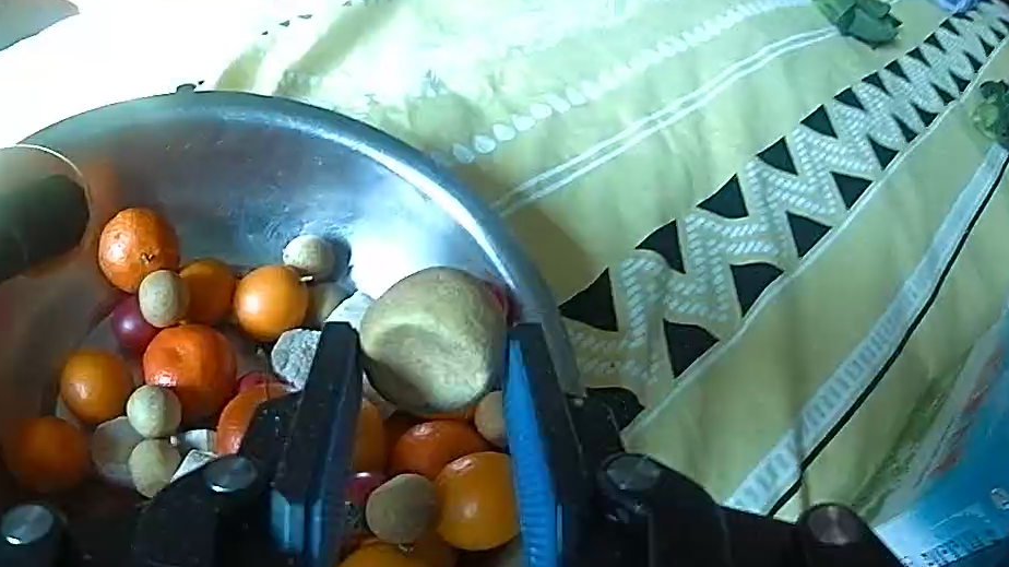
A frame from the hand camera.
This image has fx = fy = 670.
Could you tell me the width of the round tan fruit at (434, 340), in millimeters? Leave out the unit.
25

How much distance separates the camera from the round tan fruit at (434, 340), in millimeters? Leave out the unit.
112

